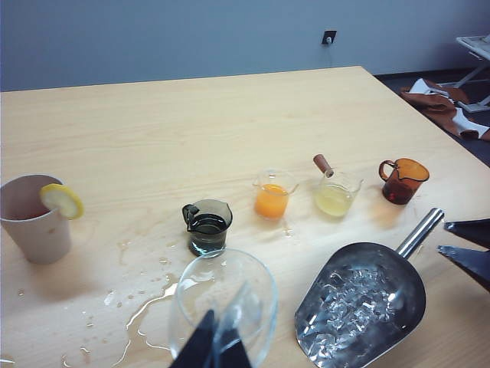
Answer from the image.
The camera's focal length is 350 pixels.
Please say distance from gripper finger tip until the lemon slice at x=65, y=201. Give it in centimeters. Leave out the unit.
34.3
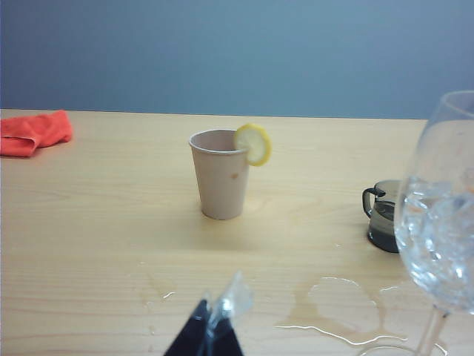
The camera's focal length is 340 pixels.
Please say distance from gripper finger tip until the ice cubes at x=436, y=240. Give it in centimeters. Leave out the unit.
11.6
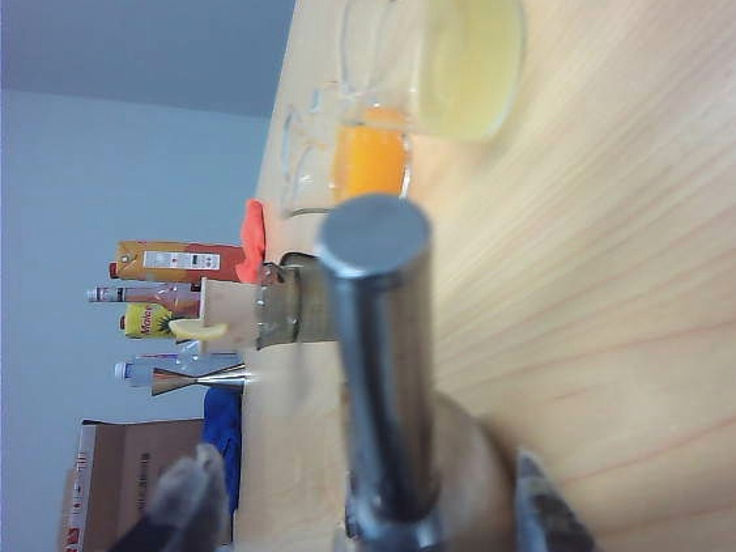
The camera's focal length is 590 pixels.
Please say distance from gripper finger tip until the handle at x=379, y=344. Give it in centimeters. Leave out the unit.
2.0
